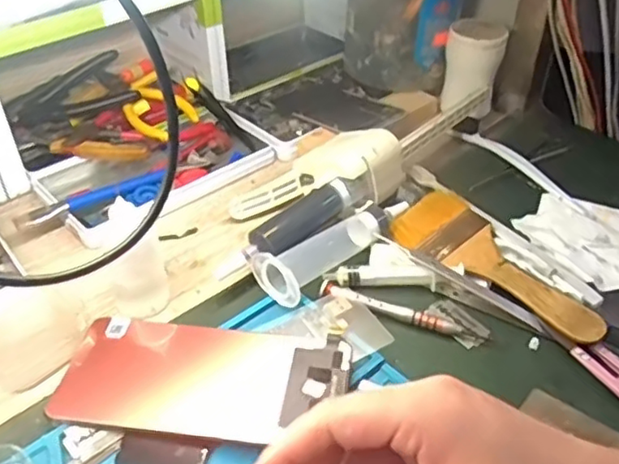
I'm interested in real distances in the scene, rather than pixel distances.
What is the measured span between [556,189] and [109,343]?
0.351 meters

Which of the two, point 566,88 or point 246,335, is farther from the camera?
point 566,88

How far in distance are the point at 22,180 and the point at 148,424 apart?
258 mm

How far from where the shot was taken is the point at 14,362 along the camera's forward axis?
38.0 cm

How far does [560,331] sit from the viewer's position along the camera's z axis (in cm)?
38.2

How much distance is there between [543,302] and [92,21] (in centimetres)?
38.2

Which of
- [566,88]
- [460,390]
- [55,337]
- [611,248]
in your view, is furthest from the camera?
[566,88]

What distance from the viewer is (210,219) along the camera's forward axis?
19.31 inches

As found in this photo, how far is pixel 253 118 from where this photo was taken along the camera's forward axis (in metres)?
0.607

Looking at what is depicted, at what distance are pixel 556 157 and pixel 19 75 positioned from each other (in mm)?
472

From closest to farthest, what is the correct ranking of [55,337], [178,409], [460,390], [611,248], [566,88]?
[460,390]
[178,409]
[55,337]
[611,248]
[566,88]

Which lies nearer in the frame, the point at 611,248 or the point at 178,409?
the point at 178,409

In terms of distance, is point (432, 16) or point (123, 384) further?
point (432, 16)

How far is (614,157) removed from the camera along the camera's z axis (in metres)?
0.550

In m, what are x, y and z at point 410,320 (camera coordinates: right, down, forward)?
(0.065, 0.056, 0.398)

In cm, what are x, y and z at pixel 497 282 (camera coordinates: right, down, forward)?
(12.6, 3.4, 41.6)

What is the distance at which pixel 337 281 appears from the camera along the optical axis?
423 mm

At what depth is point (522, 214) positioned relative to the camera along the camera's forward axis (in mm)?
486

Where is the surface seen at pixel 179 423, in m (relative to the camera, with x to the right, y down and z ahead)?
(-0.069, 0.103, 0.339)

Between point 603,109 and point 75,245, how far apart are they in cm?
46.3

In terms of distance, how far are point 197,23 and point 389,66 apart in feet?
0.602

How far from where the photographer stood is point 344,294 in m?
0.409

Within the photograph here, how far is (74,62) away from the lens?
1.883ft
